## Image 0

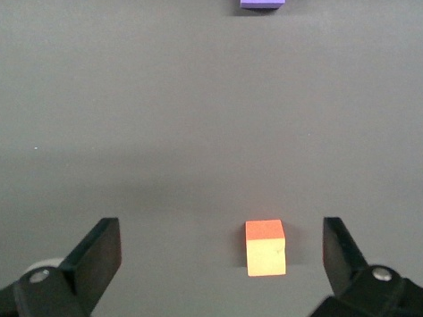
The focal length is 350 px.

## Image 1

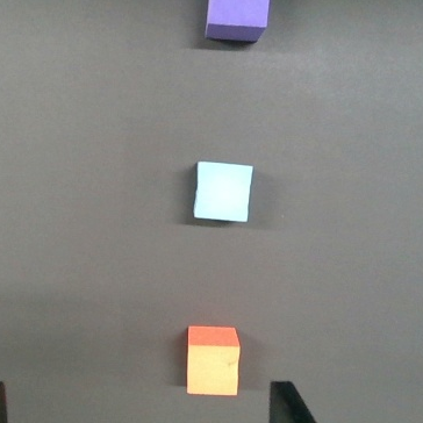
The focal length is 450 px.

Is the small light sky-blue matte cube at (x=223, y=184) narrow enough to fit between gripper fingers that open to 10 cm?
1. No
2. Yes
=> 2.
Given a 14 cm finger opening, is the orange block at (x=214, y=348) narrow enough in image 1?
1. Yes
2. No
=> 1.
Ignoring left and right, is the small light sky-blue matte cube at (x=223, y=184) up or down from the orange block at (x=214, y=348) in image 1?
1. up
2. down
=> 1.
